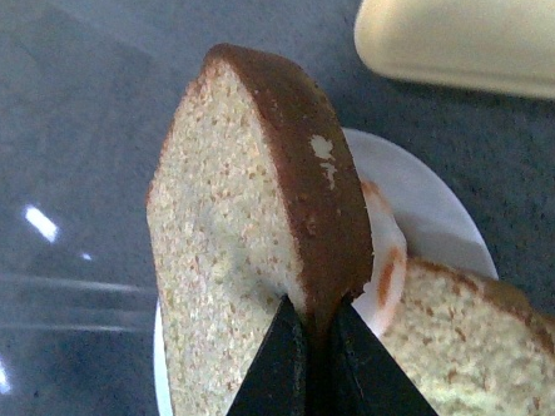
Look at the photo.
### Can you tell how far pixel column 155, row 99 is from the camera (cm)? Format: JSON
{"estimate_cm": 40.1}

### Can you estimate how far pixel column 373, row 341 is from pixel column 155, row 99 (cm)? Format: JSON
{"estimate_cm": 35.4}

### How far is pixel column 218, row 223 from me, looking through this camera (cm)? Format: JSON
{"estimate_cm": 13.0}

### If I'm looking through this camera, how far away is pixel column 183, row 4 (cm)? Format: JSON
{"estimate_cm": 39.9}

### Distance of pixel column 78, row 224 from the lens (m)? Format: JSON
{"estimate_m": 0.452}

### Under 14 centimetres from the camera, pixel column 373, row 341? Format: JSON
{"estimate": true}

